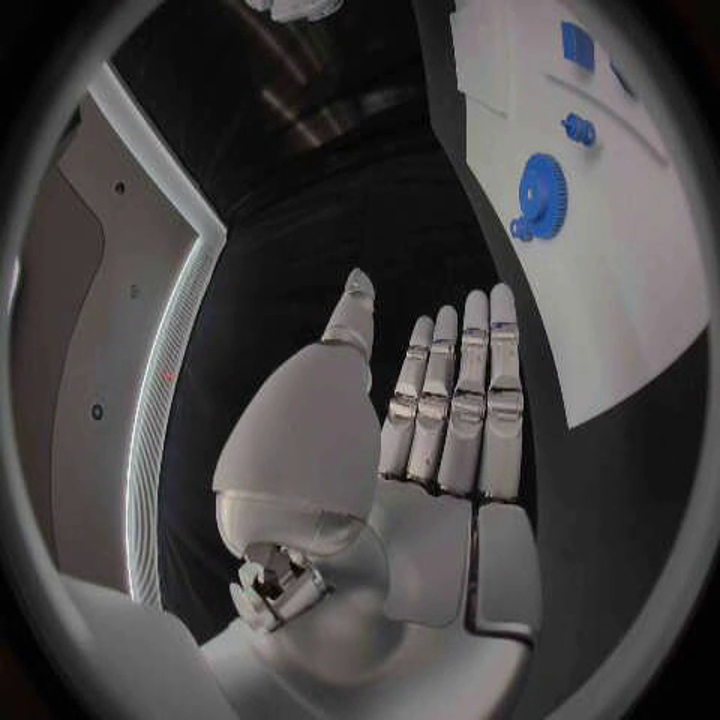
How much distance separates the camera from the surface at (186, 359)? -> That's 119.3 centimeters.
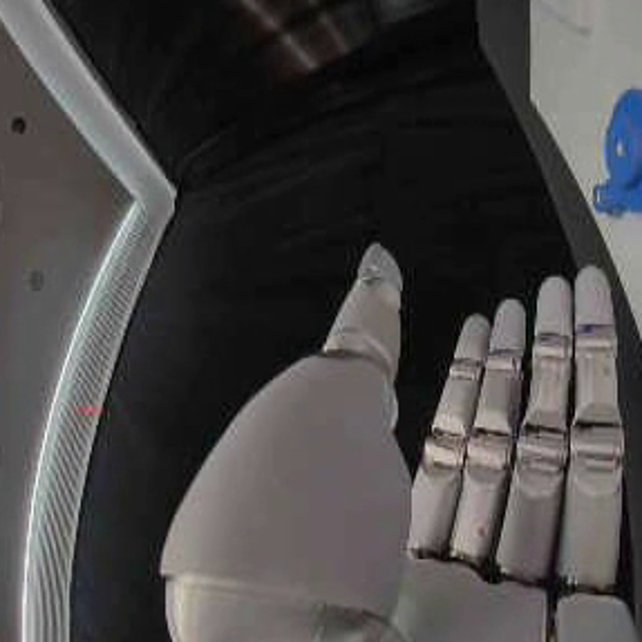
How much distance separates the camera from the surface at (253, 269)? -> That's 113.2 centimeters.
